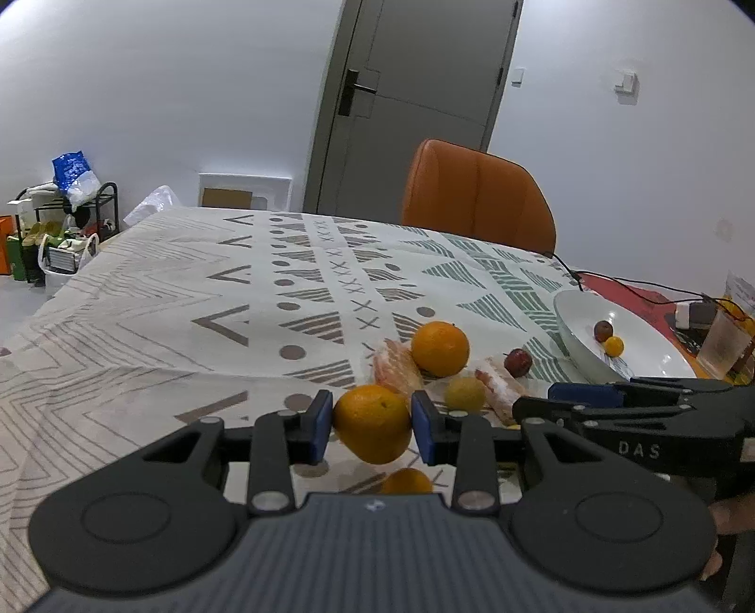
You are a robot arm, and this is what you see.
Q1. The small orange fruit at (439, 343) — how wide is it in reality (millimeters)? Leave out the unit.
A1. 42

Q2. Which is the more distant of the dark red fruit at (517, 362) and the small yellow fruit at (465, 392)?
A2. dark red fruit

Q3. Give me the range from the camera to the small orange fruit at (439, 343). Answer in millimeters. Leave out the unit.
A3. 236

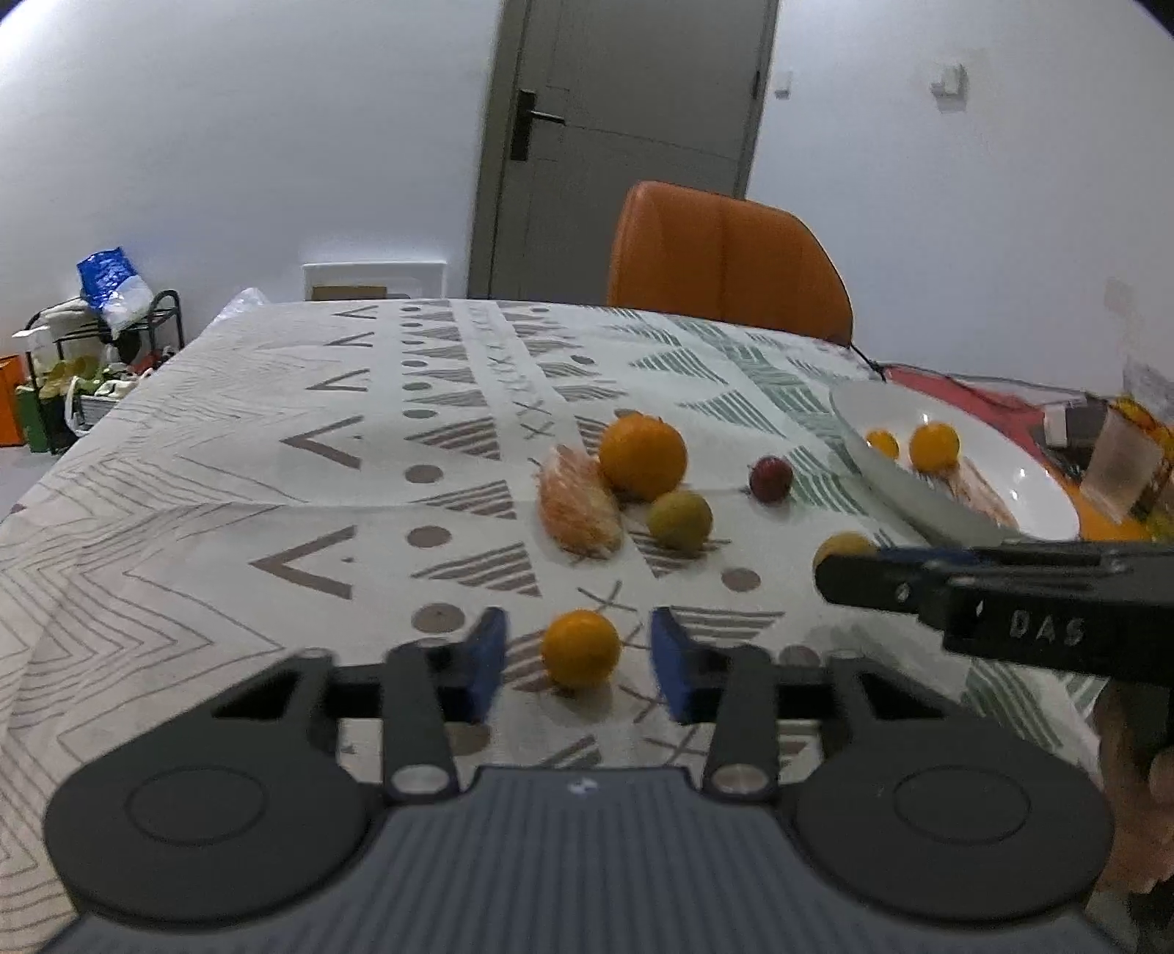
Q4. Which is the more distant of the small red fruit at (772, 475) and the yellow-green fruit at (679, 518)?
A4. small red fruit

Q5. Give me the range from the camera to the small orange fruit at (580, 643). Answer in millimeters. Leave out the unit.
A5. 157

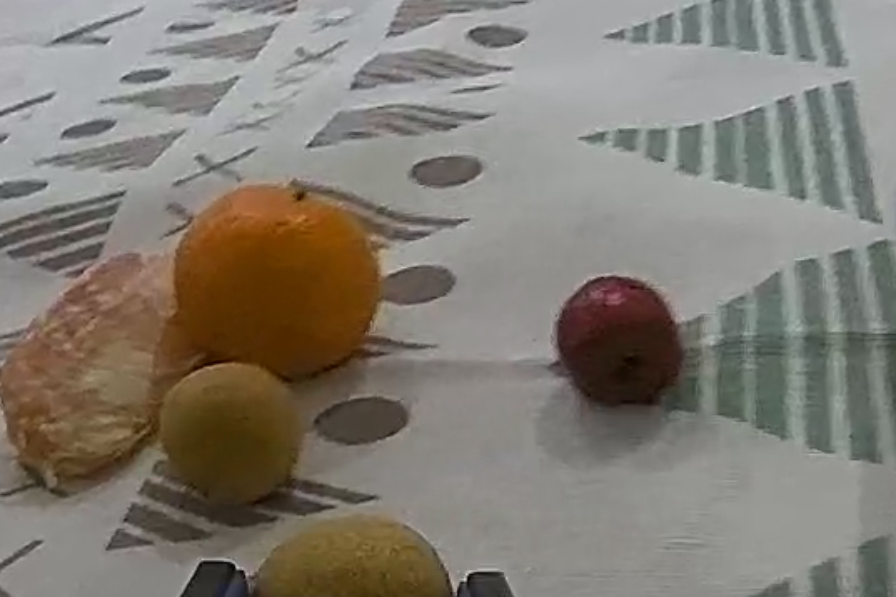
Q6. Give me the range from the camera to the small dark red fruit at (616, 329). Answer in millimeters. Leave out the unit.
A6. 225

